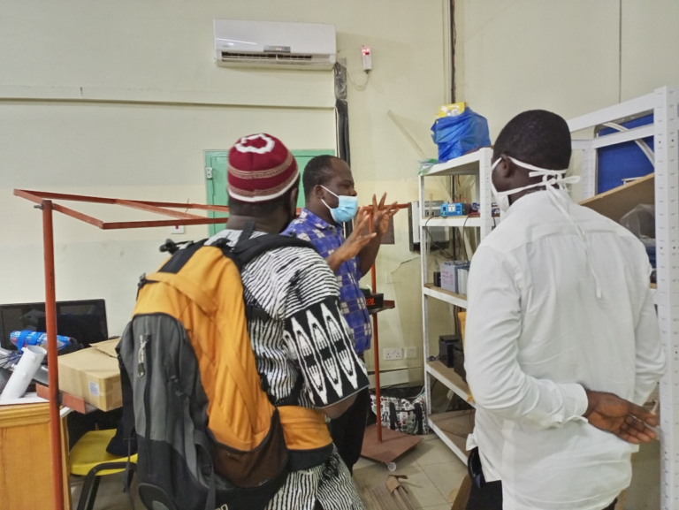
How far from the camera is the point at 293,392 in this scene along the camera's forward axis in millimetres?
792

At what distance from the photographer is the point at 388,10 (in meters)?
3.07

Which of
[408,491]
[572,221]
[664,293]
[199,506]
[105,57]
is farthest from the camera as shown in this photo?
[105,57]

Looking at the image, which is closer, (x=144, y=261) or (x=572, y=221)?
(x=572, y=221)

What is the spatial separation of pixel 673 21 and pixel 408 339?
237cm

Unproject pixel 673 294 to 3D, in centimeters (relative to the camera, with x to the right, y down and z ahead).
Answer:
(98, 12, 121)

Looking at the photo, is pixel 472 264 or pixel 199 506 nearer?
pixel 199 506

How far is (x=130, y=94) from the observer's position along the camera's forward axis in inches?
108

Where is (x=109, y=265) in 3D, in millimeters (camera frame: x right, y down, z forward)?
(-1582, 73, 2816)

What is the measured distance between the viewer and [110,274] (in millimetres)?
2818

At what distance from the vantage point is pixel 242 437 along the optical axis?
71 cm

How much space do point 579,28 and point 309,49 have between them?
1652mm

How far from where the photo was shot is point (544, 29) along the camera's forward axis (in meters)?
2.32

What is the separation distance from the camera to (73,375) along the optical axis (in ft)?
5.78

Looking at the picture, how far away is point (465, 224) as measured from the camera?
7.22ft

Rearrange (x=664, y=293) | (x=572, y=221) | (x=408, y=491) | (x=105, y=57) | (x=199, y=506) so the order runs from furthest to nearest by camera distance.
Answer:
(x=105, y=57) > (x=408, y=491) > (x=664, y=293) > (x=572, y=221) > (x=199, y=506)

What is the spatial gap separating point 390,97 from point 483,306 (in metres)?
2.57

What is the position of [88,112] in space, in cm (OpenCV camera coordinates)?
(-167, -95, 272)

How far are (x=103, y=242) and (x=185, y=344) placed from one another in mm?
2499

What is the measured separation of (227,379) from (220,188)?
2.43 meters

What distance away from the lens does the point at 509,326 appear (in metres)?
0.87

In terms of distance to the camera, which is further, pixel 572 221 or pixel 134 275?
pixel 134 275

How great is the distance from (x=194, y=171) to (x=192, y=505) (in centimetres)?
252
